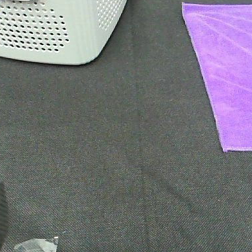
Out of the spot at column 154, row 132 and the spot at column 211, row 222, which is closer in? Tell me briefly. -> The nearer one is the spot at column 211, row 222.
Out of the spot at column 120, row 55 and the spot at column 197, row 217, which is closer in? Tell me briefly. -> The nearer one is the spot at column 197, row 217.
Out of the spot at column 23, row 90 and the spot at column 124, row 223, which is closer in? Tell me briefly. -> The nearer one is the spot at column 124, row 223.
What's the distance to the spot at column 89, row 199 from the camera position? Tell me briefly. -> Close to 0.389 m.
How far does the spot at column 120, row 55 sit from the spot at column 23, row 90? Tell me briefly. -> I'd say 0.163 m.
